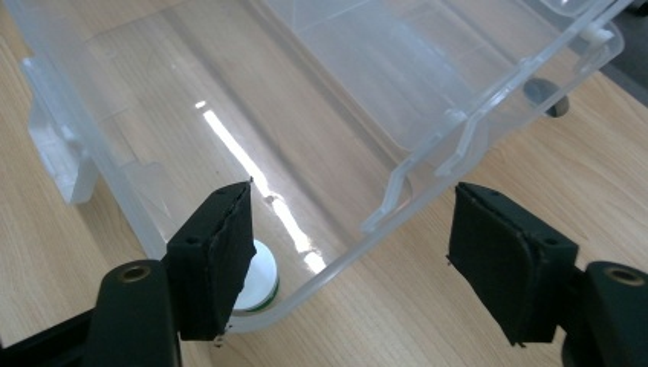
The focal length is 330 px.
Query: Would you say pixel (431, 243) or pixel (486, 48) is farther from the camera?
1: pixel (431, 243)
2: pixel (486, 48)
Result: 2
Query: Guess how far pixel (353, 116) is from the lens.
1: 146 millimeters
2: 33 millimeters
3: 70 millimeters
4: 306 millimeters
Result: 4
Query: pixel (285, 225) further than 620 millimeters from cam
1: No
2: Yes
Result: 1
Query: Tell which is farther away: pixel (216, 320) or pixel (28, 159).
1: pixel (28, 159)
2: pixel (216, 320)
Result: 1
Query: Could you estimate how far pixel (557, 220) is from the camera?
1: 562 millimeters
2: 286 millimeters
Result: 2
